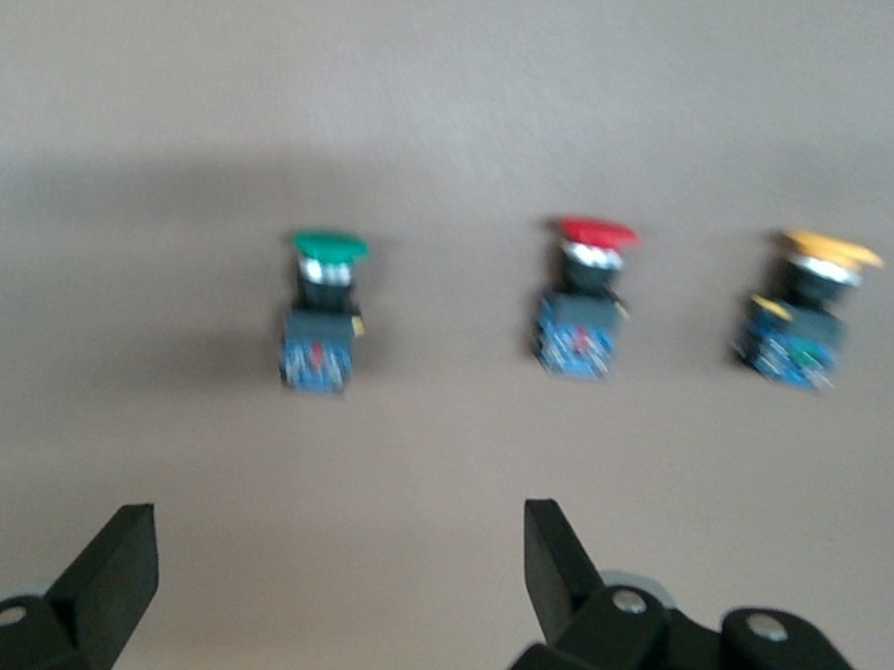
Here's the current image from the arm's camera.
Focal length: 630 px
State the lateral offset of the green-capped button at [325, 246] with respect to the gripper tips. Should be 0.6 inches left.
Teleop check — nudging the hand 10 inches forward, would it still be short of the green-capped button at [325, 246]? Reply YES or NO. NO
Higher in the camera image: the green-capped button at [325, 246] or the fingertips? The green-capped button at [325, 246] is higher in the camera image.
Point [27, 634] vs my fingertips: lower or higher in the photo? Point [27, 634] is lower in the photo.
